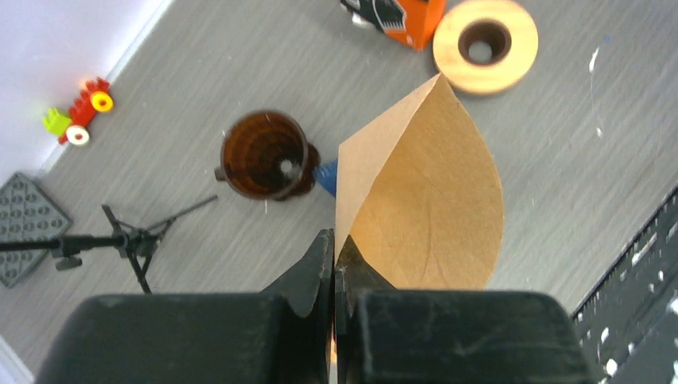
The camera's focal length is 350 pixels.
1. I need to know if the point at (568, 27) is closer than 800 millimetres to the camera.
yes
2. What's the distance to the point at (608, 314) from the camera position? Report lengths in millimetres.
roughly 382 millimetres
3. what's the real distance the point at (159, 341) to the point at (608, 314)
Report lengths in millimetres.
roughly 488 millimetres
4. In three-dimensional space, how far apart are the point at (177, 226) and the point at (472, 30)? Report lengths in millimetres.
roughly 476 millimetres
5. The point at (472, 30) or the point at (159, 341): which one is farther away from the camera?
the point at (472, 30)
